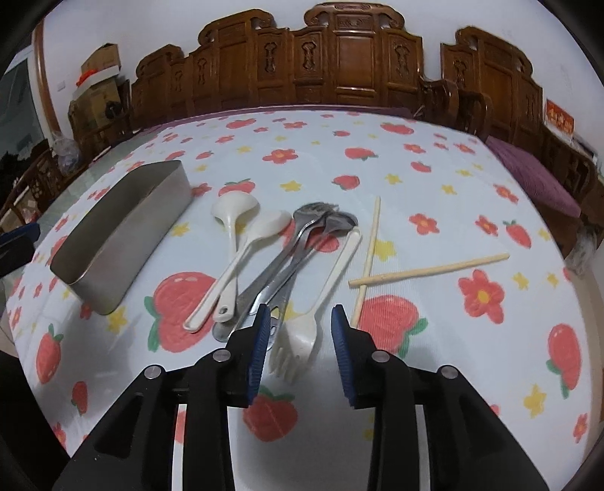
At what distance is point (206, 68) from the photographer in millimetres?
1022

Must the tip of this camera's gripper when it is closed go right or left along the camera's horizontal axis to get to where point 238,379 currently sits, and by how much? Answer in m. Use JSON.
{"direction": "left", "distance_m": 0.022}

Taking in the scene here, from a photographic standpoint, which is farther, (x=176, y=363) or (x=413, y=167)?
(x=413, y=167)

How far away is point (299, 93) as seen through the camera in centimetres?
102.0

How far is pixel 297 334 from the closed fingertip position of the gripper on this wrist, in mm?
28

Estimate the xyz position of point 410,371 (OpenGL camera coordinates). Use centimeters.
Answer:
(3.8, -4.0, -6.7)

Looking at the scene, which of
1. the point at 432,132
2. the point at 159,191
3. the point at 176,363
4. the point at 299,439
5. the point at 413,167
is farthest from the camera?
the point at 432,132

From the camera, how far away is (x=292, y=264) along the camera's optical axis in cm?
19.4

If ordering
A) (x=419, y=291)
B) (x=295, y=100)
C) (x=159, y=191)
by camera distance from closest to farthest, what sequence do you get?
(x=419, y=291)
(x=159, y=191)
(x=295, y=100)

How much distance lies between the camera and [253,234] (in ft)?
0.72

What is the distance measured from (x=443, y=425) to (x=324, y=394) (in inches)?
3.73

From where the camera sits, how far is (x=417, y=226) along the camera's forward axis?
0.22 metres

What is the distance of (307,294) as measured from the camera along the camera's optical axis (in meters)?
0.18

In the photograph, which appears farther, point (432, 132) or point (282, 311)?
point (432, 132)

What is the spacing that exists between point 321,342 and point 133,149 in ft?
2.65

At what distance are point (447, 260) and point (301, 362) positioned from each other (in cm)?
15.8

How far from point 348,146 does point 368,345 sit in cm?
35.0

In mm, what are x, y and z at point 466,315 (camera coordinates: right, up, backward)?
(134, -49, -148)

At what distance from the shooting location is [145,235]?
0.21 m

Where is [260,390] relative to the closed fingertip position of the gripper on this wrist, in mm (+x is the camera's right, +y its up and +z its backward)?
(-27, -51, -1)

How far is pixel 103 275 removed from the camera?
0.511 ft

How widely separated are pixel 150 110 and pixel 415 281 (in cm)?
201.4

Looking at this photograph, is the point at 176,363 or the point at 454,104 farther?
the point at 454,104

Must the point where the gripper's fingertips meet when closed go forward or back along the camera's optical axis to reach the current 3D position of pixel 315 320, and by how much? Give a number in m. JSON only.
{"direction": "forward", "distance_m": 0.033}

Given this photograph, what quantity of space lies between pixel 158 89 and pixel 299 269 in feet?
6.18

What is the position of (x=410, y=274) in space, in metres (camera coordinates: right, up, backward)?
(0.092, -0.016, -0.179)

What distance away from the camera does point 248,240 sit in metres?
0.22
